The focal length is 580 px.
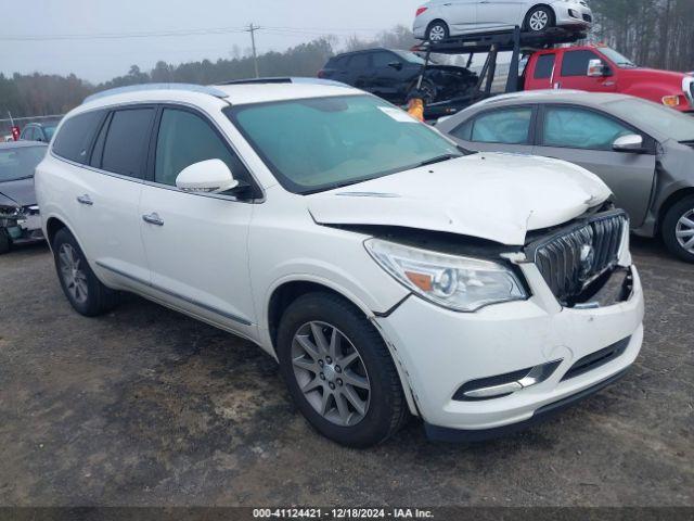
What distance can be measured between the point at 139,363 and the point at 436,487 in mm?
2420

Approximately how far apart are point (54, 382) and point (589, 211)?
11.6ft

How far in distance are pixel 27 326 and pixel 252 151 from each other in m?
3.14

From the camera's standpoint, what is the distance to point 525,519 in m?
2.34

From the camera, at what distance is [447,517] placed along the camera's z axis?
2.40 m

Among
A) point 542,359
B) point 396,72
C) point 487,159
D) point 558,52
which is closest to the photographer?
point 542,359

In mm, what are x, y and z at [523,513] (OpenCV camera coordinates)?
(727, 1045, 2373)

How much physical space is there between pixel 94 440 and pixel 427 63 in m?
11.8

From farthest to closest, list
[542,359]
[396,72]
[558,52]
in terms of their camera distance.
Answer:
[396,72], [558,52], [542,359]

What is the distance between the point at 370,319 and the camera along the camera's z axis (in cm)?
251

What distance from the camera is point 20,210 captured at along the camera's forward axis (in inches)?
310

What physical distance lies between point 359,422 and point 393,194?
3.62ft

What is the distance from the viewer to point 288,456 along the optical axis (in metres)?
2.88

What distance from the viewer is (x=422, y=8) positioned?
12516 millimetres

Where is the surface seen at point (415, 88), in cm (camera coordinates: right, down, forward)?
(159, -397, 1329)

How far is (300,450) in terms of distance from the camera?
2.91 meters

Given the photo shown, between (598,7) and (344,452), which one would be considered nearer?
(344,452)

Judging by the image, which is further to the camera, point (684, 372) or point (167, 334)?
point (167, 334)

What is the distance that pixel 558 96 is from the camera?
5906mm

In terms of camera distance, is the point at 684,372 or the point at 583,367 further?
the point at 684,372

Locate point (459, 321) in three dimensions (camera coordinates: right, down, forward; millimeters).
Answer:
(449, 245, 2299)

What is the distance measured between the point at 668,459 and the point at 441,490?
1.05 meters

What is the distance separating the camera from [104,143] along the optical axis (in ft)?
14.2
